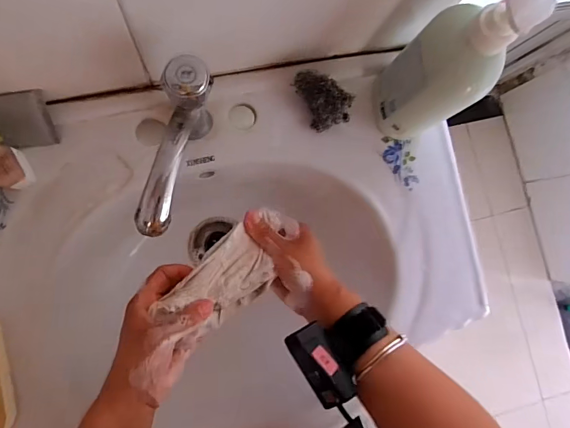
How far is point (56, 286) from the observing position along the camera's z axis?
0.41 meters

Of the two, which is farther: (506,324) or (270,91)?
(506,324)

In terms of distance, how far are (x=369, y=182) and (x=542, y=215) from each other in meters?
1.05

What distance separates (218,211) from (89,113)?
215 mm

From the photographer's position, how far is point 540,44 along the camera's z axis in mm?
1091

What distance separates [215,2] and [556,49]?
108.0cm

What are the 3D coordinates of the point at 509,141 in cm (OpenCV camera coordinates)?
(72.8, -23.7, 132.8)

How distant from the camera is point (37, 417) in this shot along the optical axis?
405mm

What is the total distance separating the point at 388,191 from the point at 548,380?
3.898 feet

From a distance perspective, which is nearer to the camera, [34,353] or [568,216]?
[34,353]

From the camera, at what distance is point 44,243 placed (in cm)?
41.3

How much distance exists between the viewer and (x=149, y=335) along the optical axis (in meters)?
0.34

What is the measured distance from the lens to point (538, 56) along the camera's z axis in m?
1.18

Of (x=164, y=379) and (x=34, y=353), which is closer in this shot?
(x=164, y=379)

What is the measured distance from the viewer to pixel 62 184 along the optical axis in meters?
0.42

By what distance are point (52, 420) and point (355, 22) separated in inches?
20.08

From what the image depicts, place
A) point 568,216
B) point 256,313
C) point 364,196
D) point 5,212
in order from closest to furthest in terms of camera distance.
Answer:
point 5,212 → point 364,196 → point 256,313 → point 568,216

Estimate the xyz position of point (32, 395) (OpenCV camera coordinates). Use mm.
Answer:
(-258, 185, 405)

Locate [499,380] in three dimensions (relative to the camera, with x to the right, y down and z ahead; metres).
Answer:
(0.713, 0.554, 1.390)

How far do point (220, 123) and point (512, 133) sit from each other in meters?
1.20

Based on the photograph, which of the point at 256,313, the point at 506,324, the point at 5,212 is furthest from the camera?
the point at 506,324

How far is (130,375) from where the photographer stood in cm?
33.0

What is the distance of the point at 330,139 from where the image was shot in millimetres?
478
